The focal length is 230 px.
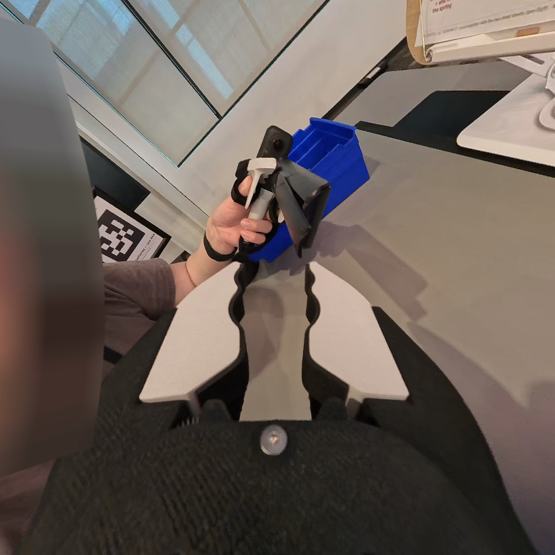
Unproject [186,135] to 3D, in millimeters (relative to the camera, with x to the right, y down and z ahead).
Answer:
(-976, -1525, 2499)

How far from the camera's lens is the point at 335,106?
2604mm

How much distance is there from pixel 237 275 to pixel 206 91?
9.757ft

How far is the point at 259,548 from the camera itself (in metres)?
0.037

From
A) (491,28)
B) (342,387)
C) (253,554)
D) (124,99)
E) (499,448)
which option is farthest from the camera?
(124,99)

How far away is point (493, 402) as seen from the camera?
198mm

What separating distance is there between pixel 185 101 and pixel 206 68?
35.5cm

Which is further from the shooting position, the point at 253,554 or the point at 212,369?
the point at 212,369

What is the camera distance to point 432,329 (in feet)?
0.835

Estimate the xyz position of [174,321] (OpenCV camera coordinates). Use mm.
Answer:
(-39, 17, 87)

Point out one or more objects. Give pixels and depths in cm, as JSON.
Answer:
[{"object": "blue bin", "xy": [330, 156], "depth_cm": 39.7}, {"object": "grey table", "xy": [435, 240], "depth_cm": 30.5}, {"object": "remote", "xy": [315, 204], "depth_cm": 14.2}, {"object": "marker card", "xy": [120, 237], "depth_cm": 89.8}, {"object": "clipboard stand", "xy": [486, 48], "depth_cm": 22.2}]

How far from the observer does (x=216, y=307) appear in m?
0.094

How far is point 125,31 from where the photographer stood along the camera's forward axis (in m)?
1.983

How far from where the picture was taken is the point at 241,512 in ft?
0.134

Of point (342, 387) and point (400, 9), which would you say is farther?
point (400, 9)

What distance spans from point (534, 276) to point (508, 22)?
23.3cm

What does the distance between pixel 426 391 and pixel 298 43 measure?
3133mm

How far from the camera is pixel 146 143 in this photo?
94.99 inches
